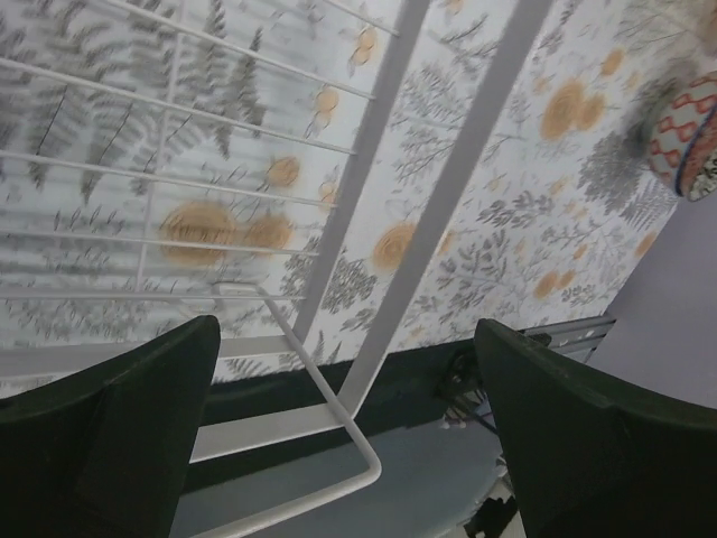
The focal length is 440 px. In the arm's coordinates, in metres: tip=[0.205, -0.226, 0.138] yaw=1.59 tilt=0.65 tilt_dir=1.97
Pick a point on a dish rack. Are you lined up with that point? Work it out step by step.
Dish rack: at (63, 363)
Spot straight below the gripper: (217, 194)
Error right in the picture ≈ -0.097 m
Error up in the picture ≈ -0.069 m
Picture right, in the arm's axes = (cos(yaw), sin(yaw)) = (cos(1.59), sin(1.59)) = (-0.019, 1.000)
Picture up, in the arm's axes = (-sin(yaw), cos(yaw)) = (-1.000, -0.019)
Move = error right × picture right + error up × picture up = -0.097 × (-0.019, 1.000) + (-0.069) × (-1.000, -0.019) = (0.071, -0.096) m
Goal = tip + move = (0.205, -0.226) + (0.071, -0.096) = (0.276, -0.322) m
Distance to move = √(0.071² + (-0.096)²) = 0.119 m
Lined up (within 0.02 m)? 0.119 ≥ 0.02, so no
